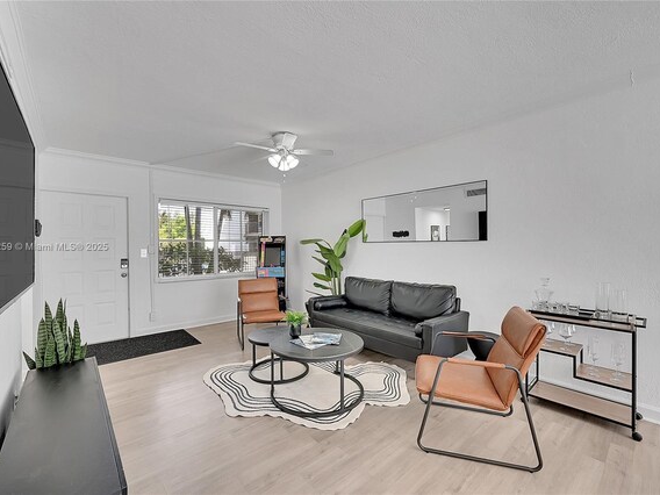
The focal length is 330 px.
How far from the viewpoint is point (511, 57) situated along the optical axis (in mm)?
2219

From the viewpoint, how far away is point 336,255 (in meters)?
4.86

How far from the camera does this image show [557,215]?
2.94m

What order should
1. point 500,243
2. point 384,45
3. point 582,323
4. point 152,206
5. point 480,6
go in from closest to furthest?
point 480,6, point 384,45, point 582,323, point 500,243, point 152,206

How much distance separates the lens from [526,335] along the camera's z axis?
201 cm

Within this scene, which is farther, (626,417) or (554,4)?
(626,417)

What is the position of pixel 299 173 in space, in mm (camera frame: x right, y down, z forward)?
(-509, -1215, 5482)

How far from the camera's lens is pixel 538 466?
1909 millimetres

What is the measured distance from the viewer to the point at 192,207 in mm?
5390

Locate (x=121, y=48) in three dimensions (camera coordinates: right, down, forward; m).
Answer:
(-1.30, -1.24, 2.08)

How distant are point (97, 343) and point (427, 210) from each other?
182 inches

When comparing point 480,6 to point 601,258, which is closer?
point 480,6

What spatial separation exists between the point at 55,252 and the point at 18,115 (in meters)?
3.44

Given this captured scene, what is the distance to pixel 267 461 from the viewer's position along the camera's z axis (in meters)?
2.01

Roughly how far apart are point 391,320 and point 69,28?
3.57 m

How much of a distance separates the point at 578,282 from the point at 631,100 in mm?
1468

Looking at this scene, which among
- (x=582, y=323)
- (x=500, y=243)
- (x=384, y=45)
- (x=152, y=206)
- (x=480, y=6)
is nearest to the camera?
(x=480, y=6)

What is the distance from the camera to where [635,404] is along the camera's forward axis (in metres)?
2.23

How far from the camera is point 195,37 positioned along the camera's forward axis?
1.98 metres

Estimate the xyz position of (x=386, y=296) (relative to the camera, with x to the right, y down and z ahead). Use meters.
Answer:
(0.70, 0.62, 4.15)

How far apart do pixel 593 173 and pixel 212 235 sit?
5095mm

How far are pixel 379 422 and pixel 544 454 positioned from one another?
1.04 metres

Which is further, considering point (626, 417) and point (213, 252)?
point (213, 252)
